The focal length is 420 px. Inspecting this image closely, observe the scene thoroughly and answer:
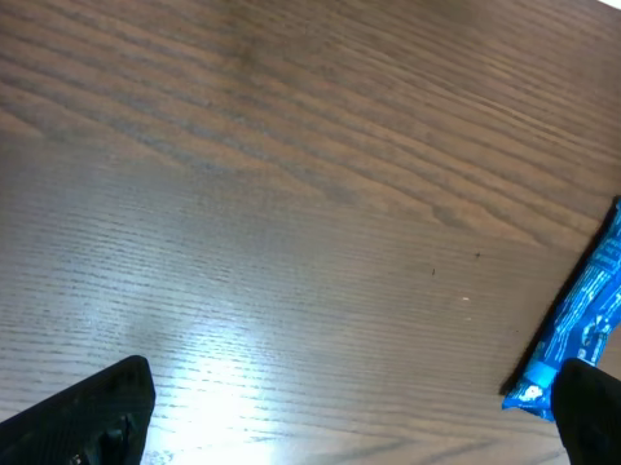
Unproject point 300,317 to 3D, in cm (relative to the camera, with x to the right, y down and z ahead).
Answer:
(-0.6, 5.9, 29.6)

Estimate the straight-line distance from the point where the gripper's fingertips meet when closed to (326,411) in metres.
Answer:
0.244

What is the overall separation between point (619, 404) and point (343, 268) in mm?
228

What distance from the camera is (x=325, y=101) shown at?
26.6cm

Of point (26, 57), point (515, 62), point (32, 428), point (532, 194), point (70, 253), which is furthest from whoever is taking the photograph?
point (532, 194)

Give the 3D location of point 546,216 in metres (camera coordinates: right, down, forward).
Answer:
(0.186, -0.013, 0.315)

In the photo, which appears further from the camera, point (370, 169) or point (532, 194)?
point (532, 194)

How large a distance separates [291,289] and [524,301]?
0.192 meters

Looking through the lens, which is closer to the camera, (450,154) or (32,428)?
(32,428)

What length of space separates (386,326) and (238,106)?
7.24 inches

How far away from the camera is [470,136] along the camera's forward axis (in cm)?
28.8

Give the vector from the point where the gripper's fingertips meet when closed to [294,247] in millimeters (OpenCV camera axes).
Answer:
(-18, -24, 188)

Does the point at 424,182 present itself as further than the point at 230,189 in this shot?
Yes

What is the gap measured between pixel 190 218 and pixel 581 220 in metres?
0.299

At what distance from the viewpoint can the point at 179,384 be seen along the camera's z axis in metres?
0.291

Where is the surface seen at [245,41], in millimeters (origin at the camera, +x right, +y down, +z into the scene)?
(-38, -112, 250)

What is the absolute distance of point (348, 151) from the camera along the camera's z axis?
10.83 inches

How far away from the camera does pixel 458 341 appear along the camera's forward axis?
325mm

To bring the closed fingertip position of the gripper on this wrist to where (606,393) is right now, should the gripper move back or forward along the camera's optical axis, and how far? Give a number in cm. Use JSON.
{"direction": "back", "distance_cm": 2.4}

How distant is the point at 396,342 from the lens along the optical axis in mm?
314

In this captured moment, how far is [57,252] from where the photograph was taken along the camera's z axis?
0.258 meters

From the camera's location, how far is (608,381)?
0.073 m

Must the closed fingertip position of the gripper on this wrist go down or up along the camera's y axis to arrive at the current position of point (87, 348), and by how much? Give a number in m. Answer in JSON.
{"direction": "down", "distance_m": 0.038}

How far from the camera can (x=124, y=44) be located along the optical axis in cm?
24.0

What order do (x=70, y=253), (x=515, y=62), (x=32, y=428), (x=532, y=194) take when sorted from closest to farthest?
1. (x=32, y=428)
2. (x=70, y=253)
3. (x=515, y=62)
4. (x=532, y=194)

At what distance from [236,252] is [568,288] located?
0.273m

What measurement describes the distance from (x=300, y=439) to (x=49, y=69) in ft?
0.950
